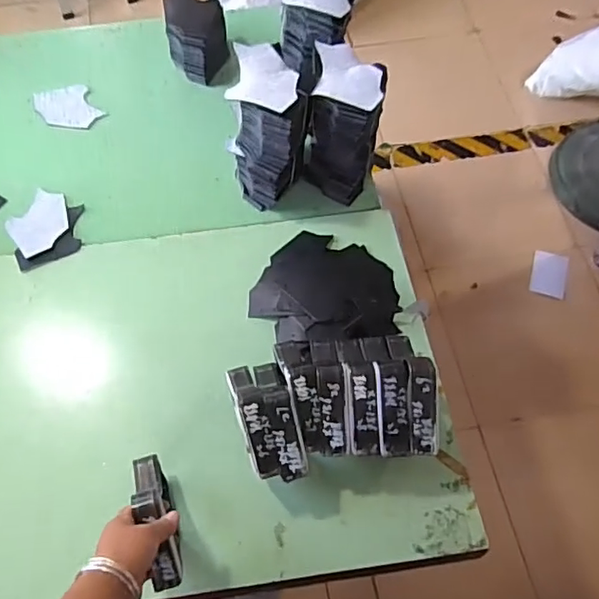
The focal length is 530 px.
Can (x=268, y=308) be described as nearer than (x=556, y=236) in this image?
Yes

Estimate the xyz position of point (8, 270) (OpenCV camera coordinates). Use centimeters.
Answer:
(-45.7, -4.5, 78.6)

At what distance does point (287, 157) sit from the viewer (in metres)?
0.767

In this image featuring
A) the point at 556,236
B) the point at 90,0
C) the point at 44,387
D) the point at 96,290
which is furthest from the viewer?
the point at 90,0

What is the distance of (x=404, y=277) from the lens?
0.840 m

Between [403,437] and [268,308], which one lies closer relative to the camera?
[403,437]

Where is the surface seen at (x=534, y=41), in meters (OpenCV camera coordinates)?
(0.834, -0.927, 2.057)

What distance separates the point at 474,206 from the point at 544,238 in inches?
9.13

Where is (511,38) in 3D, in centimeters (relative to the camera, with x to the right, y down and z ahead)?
(75.8, -94.5, 206.6)

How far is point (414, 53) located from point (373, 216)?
1.564 meters

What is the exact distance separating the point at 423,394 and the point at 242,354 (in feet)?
0.858

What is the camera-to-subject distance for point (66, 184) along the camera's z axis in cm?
88.7

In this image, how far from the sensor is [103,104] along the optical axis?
96.2 cm

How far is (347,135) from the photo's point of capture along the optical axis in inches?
30.59

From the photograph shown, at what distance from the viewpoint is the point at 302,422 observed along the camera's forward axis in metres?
0.639

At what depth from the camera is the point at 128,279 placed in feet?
2.660

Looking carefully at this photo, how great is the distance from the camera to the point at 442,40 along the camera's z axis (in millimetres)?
2141

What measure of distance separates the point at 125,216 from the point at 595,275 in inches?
57.38

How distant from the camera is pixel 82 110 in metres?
0.950

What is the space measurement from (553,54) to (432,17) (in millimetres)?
474

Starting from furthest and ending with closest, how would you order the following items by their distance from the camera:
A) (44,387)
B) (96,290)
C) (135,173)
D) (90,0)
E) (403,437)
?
1. (90,0)
2. (135,173)
3. (96,290)
4. (44,387)
5. (403,437)

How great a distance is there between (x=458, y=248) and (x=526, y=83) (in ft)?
2.356

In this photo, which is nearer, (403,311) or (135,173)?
(403,311)
